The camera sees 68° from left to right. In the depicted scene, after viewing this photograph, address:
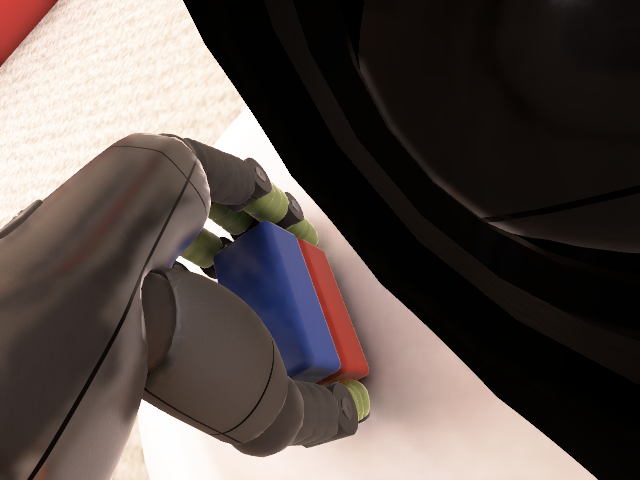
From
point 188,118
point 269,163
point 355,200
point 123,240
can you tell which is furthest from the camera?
point 188,118

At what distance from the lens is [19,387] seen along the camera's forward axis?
66 millimetres

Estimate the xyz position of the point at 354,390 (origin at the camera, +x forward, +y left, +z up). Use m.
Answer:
(0.167, -0.012, -0.053)

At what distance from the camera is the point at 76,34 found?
1.516 ft

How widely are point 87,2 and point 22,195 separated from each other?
208mm

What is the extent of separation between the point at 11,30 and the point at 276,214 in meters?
0.52

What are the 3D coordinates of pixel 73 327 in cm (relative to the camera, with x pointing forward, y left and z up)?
(7.5, 3.9, -1.4)

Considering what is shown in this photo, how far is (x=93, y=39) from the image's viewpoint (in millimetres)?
437

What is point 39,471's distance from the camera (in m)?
0.06

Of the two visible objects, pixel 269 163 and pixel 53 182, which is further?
pixel 53 182

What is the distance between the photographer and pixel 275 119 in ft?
0.07

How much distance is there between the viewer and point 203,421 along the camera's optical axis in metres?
0.11

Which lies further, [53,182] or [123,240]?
[53,182]

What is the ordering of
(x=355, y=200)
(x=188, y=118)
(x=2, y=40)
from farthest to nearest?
1. (x=2, y=40)
2. (x=188, y=118)
3. (x=355, y=200)

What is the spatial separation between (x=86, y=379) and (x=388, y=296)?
0.466 ft

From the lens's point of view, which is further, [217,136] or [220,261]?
[217,136]

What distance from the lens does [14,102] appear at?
19.50 inches

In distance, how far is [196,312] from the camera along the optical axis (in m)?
0.10

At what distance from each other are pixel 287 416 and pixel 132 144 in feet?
0.27

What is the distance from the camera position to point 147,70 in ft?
1.20

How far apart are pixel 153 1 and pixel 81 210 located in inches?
14.55

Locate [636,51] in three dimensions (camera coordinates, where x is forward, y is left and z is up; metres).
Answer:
(0.024, -0.016, 0.009)
